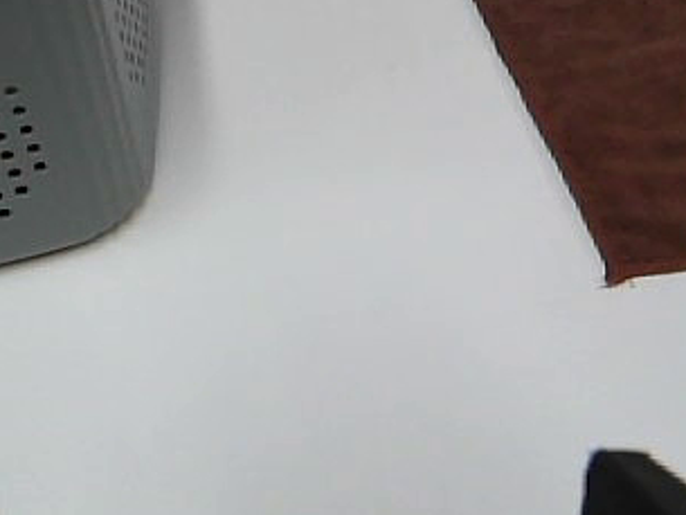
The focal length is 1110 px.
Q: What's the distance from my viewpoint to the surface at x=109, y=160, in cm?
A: Around 44.6 centimeters.
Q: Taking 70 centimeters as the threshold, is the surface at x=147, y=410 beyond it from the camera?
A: No.
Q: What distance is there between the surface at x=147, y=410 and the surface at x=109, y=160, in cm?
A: Around 10.3 centimeters.
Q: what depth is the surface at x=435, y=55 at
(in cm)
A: Around 54.2 centimeters.
